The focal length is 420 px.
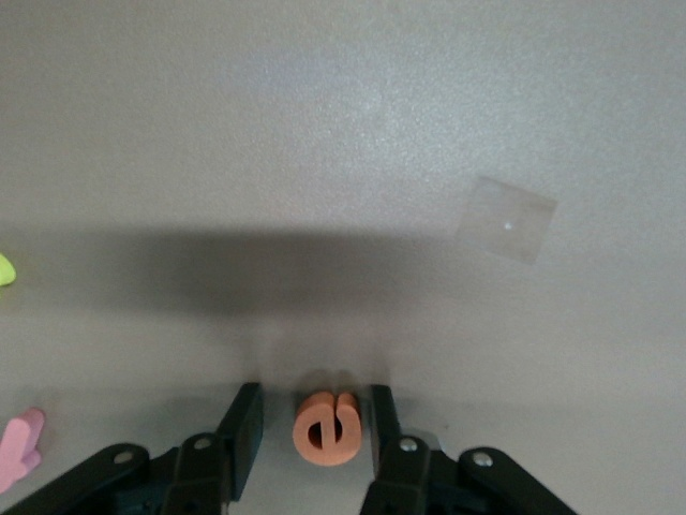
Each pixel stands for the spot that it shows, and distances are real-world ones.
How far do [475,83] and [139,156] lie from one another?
11.7 centimetres

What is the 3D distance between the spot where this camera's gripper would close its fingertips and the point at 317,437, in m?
0.012

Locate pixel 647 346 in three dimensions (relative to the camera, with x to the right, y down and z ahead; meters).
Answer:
(0.111, 0.032, 0.151)

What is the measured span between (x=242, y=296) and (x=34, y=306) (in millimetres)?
77

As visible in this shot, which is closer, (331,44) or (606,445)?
(331,44)

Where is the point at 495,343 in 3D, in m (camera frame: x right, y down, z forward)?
(0.055, 0.031, 0.152)

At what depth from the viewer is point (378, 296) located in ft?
0.491

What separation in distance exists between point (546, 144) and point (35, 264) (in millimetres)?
186

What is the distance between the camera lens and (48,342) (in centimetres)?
15.3

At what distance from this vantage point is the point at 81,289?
0.150 m

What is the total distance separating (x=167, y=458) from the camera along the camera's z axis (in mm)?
117

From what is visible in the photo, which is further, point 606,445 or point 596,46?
point 606,445

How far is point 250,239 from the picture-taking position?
5.78 inches

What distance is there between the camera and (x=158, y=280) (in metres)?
0.149

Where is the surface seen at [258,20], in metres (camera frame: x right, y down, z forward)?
(-0.029, -0.079, 0.136)

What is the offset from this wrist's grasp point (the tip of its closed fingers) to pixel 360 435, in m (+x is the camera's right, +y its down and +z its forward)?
(0.016, 0.003, -0.015)

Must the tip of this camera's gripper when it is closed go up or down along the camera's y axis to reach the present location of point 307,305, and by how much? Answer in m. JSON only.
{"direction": "up", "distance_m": 0.043}

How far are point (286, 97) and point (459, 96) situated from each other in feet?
0.191

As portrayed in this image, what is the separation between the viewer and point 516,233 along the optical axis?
0.146 m

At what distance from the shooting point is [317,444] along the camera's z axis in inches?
5.96

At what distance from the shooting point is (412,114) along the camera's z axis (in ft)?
0.459

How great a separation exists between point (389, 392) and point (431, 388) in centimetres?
1.6

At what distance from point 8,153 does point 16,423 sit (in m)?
0.097

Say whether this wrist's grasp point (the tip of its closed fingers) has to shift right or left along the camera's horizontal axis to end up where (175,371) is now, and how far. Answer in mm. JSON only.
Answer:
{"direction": "left", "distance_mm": 53}
